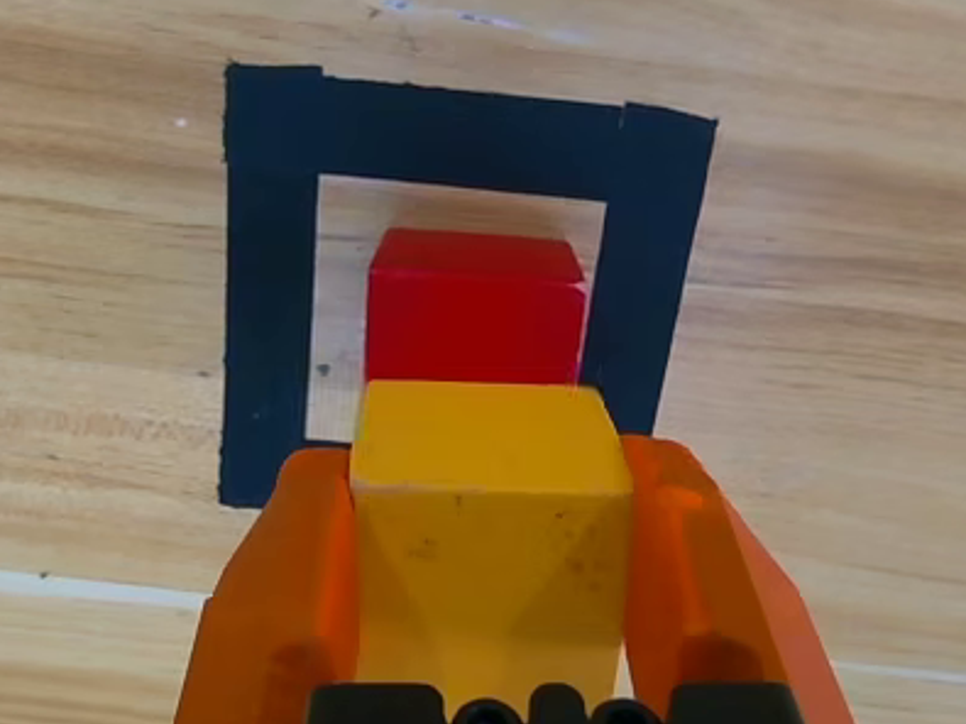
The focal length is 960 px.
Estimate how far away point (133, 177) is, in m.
0.207
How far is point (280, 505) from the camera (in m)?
0.127
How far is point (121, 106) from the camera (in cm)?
20.2
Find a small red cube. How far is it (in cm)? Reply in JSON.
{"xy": [460, 304], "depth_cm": 17.3}
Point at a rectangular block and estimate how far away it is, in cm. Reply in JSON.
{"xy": [492, 487], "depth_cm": 13.0}
